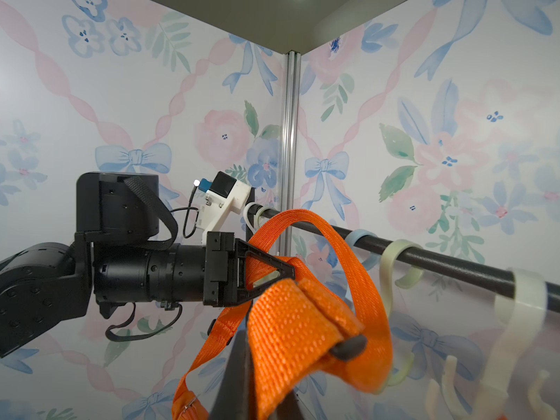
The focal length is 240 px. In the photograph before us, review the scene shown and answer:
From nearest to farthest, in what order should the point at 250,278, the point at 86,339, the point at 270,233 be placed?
the point at 250,278 < the point at 270,233 < the point at 86,339

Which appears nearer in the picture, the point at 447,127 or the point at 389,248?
the point at 389,248

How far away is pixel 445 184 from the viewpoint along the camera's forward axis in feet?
1.38

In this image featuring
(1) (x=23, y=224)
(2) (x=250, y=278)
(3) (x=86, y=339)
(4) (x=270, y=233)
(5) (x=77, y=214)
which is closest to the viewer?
(5) (x=77, y=214)

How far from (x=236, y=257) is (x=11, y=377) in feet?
1.86

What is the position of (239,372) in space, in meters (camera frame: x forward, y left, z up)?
(0.069, 0.013, -0.045)

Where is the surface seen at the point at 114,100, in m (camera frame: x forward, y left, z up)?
(0.437, 0.327, 0.201)

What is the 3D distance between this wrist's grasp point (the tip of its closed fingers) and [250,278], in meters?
0.17

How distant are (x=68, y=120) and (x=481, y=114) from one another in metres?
0.69

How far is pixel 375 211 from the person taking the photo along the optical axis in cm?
52.0

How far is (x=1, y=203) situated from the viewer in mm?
367

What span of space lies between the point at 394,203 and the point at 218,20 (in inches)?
20.86

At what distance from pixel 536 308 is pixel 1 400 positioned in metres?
0.80

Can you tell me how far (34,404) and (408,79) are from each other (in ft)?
3.12

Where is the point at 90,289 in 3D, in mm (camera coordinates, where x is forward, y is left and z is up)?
(196, 170, -66)

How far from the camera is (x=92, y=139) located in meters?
0.42

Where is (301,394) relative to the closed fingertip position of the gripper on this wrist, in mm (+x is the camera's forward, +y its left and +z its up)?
(635, -68, -479)

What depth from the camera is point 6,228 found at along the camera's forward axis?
0.38 m

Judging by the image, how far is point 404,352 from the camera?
484 mm

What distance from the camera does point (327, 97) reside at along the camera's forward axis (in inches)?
23.86

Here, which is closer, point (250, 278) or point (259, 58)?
point (250, 278)

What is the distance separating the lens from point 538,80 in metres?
0.34

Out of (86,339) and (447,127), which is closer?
(447,127)

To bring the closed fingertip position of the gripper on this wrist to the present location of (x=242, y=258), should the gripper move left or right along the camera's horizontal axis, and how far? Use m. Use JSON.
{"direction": "left", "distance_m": 0.034}

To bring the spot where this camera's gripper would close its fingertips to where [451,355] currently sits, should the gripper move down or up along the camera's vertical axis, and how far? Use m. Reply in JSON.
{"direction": "down", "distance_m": 0.178}

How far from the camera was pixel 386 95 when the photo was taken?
1.607ft

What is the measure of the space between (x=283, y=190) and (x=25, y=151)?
565 millimetres
